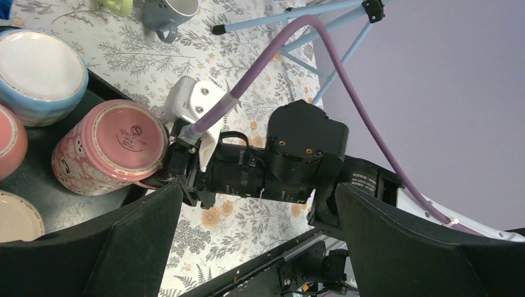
- Current distance from fingertips to the black tray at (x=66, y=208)? Give it in centimeters. Leave out the unit.
= 31.2
- Tell me the gap between the fingertips and the pink mug at (x=110, y=151). Give it in centimeters. Leave out the unit.
= 17.4
